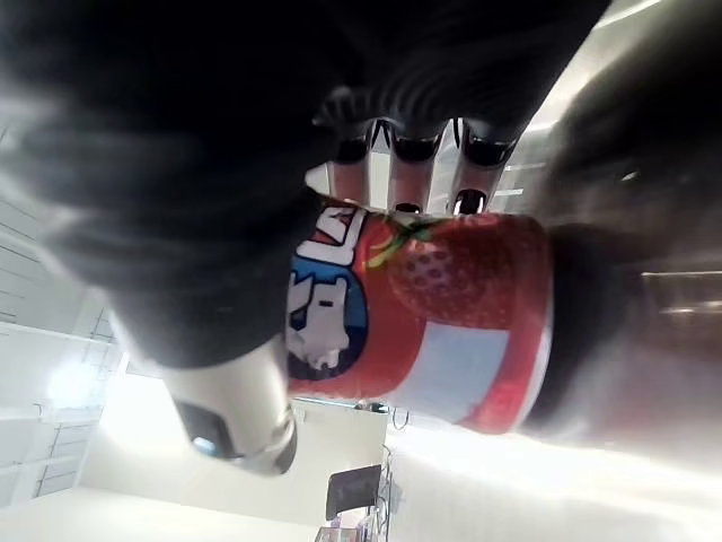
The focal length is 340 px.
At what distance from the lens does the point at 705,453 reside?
75 mm

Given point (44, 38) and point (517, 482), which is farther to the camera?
point (517, 482)

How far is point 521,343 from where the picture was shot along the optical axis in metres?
0.085

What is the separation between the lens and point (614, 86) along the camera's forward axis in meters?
0.107

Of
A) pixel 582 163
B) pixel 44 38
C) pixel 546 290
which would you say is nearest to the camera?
pixel 44 38

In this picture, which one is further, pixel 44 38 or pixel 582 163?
pixel 582 163

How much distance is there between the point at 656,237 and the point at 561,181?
0.161 feet

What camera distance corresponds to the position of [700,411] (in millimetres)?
76

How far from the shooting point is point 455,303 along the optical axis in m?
0.088

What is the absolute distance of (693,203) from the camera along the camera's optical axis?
7.9cm

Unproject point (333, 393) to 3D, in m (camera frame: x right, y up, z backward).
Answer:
(-0.005, -0.031, -0.096)

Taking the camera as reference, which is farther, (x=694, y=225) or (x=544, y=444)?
(x=544, y=444)

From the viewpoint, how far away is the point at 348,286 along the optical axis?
0.090m

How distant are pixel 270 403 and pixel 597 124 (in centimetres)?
13.2

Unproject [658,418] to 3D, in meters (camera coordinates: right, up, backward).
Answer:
(0.075, -0.033, -0.083)

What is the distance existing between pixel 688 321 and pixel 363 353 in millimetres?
75

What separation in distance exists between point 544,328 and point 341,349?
1.99 inches

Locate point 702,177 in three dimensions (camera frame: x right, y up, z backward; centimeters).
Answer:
(8.2, 2.5, -7.8)

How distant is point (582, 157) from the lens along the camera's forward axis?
11.7 cm

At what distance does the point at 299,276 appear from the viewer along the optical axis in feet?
0.297

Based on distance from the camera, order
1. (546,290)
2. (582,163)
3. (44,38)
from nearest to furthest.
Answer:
(44,38)
(546,290)
(582,163)

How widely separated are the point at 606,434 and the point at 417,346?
0.057 metres

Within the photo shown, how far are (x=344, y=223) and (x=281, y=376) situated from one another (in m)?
0.046
